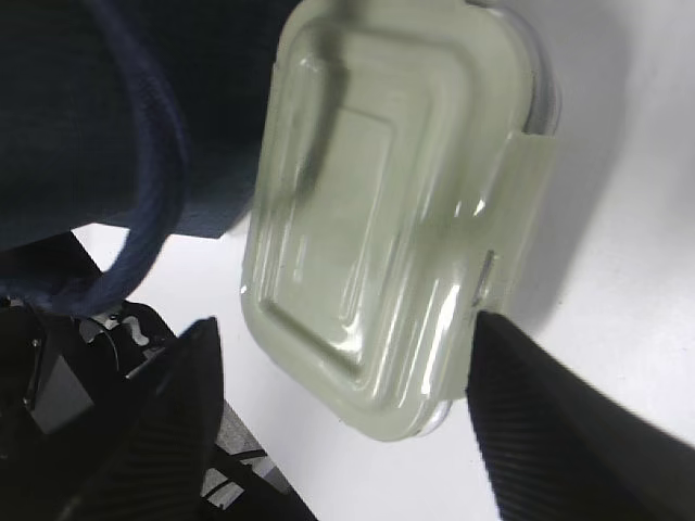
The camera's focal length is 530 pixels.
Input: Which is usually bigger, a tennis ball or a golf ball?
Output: A tennis ball is usually bigger than a golf ball.
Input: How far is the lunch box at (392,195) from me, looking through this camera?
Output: 17.2 centimeters.
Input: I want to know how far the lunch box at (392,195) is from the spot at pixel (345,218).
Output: 2.3 centimeters.
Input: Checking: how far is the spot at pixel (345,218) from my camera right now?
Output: 18.8 centimeters.
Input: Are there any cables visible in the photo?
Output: Yes, near the lower left.
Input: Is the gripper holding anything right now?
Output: No, its two dark fingers are open and don't appear to be gripping anything.
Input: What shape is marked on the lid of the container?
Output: The lid has a raised or recessed rectangular outline with rounded corners.
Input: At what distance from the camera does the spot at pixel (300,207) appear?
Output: 20.5 centimeters.
